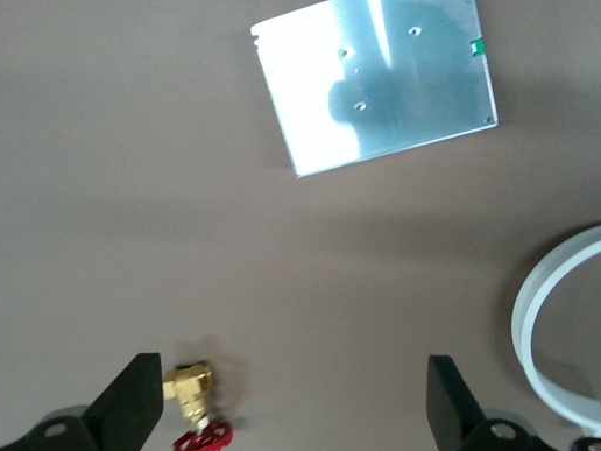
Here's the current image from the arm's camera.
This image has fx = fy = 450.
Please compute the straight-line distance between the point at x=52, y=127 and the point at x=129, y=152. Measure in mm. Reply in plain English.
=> The distance from the point at x=52, y=127 to the point at x=129, y=152 is 63 millimeters.
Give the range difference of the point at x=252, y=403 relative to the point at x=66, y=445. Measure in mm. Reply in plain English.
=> The range offset of the point at x=252, y=403 beyond the point at x=66, y=445 is 307 millimeters.
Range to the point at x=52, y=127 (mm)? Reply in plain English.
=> In camera coordinates, the point at x=52, y=127 has a depth of 354 millimeters.
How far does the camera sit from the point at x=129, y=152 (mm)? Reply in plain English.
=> Relative to the camera, the point at x=129, y=152 sits at a depth of 351 millimeters.
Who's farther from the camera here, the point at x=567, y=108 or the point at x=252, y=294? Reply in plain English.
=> Between the point at x=252, y=294 and the point at x=567, y=108, the one that lies farther from the camera is the point at x=252, y=294.
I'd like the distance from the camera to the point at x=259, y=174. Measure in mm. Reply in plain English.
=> The point at x=259, y=174 lies at roughly 341 millimeters from the camera.
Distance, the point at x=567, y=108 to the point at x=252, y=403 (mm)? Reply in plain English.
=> The estimated distance from the point at x=252, y=403 to the point at x=567, y=108 is 346 millimeters.
